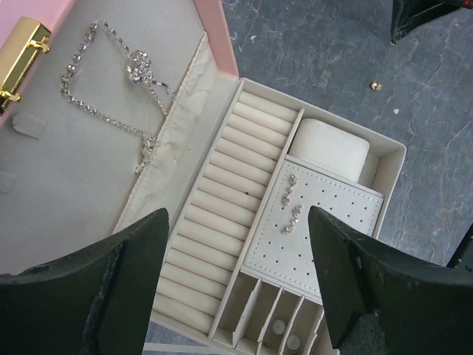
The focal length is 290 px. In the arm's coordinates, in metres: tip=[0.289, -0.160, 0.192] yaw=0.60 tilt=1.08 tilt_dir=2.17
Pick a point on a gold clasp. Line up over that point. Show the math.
Gold clasp: at (28, 37)
Going straight down, the gripper lands at: (238, 224)
Gap right in the picture ~ -0.065 m
Gap up in the picture ~ 0.049 m
Picture right, in the arm's axes = (cos(yaw), sin(yaw)) = (cos(0.60), sin(0.60)) = (0.825, 0.565)
Picture up, in the arm's axes = (-sin(yaw), cos(yaw)) = (-0.565, 0.825)
Move = gap right * picture right + gap up * picture up = -0.065 * (0.825, 0.565) + 0.049 * (-0.565, 0.825) = (-0.081, 0.004) m
New position = tip + move = (0.289, -0.160) + (-0.081, 0.004) = (0.208, -0.156) m
Length of the move = sqrt((-0.081)**2 + 0.004**2) = 0.081 m
Lined up already (within 0.02 m)? 0.081 >= 0.02, so no
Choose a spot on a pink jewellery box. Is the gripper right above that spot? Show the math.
Pink jewellery box: at (220, 154)
Going straight down, the gripper lands at: (238, 224)
Gap right in the picture ~ -0.016 m
Gap up in the picture ~ 0.063 m
Picture right, in the arm's axes = (cos(yaw), sin(yaw)) = (cos(0.60), sin(0.60)) = (0.825, 0.565)
Picture up, in the arm's axes = (-sin(yaw), cos(yaw)) = (-0.565, 0.825)
Move = gap right * picture right + gap up * picture up = -0.016 * (0.825, 0.565) + 0.063 * (-0.565, 0.825) = (-0.049, 0.043) m
New position = tip + move = (0.289, -0.160) + (-0.049, 0.043) = (0.240, -0.117) m
Length of the move = sqrt((-0.049)**2 + 0.043**2) = 0.065 m
Lined up (within 0.02 m)? 0.065 >= 0.02, so no
